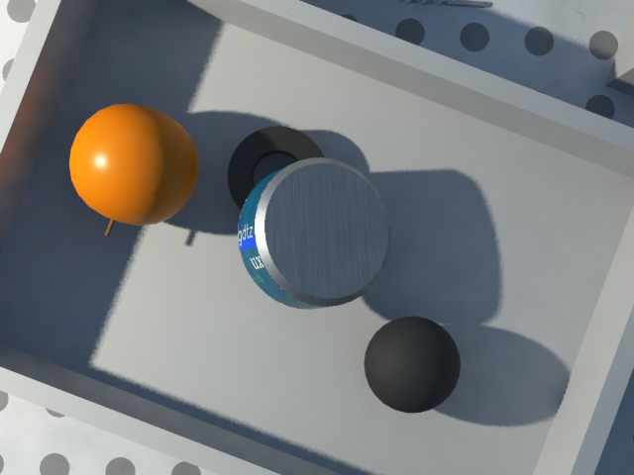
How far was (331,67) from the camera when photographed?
0.658 metres

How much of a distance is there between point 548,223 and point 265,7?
220 mm

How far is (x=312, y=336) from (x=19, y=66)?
9.25 inches

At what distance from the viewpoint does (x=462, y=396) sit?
0.652m

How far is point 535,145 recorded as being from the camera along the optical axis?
65.8cm

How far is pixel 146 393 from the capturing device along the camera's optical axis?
65.0 cm

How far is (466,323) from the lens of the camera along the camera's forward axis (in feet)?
2.144

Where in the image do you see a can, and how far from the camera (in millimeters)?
[314,234], 590 millimeters

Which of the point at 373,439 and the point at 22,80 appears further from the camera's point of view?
the point at 373,439

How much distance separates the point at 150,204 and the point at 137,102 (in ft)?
0.304

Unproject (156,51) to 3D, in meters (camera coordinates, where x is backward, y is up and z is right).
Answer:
(-0.657, 0.116, -0.100)

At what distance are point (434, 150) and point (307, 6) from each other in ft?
0.423

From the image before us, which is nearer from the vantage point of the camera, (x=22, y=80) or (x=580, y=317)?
(x=22, y=80)

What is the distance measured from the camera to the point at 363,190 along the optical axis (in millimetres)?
606

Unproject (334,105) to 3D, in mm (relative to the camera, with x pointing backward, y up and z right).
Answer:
(-657, 82, 11)

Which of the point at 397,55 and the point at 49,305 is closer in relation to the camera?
the point at 397,55

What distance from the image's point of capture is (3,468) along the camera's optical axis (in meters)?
0.651

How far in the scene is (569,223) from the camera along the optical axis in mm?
656
